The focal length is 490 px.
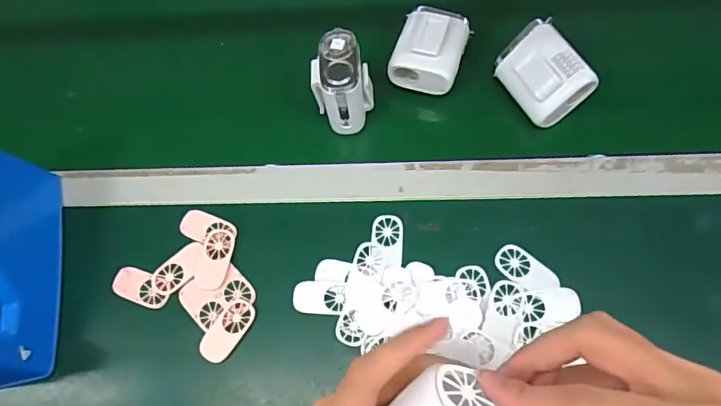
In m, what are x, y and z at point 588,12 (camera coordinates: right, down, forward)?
(0.418, -0.349, 0.903)

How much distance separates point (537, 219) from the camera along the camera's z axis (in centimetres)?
46.2

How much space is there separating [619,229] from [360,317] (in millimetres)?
249

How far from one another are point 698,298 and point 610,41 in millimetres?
644

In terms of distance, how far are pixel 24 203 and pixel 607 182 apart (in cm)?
54.4

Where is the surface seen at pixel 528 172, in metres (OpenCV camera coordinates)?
(0.162, -0.030, 0.474)

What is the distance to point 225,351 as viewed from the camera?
432 millimetres

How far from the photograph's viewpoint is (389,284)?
43.0cm

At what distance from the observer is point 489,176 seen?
0.474 m

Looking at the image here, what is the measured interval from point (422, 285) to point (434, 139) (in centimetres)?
20.0

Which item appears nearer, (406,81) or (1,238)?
(1,238)

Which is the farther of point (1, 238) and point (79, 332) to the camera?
point (79, 332)

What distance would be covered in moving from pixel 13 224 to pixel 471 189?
0.420 m

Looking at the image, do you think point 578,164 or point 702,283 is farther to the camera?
point 578,164

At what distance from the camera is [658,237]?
1.439 ft

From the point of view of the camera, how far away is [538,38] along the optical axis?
18.54 inches

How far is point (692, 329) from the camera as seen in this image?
41.3cm

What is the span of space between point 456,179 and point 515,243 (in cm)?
8.1

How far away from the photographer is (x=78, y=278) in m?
0.485

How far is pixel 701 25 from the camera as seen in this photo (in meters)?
0.824

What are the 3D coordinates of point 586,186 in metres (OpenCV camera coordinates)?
(0.212, -0.016, 0.463)
